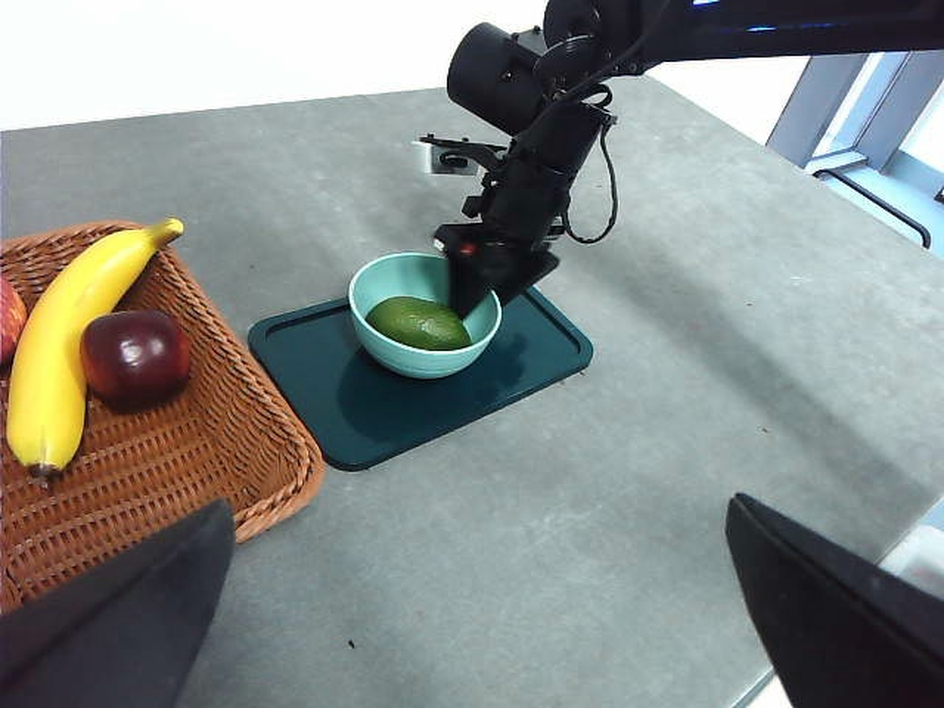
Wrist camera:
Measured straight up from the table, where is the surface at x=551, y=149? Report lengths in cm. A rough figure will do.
18

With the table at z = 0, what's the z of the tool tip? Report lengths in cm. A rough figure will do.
29

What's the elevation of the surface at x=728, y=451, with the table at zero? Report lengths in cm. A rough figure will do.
0

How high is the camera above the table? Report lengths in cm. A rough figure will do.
39

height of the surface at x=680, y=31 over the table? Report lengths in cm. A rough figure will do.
28

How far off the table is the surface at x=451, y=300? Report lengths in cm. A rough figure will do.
4

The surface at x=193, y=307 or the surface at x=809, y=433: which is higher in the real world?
surface at x=193, y=307

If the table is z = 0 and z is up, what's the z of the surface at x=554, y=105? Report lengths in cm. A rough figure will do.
22

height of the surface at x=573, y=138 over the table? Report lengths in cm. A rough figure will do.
19

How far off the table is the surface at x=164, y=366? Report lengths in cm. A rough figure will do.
5

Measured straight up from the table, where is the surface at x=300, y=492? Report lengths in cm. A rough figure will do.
6

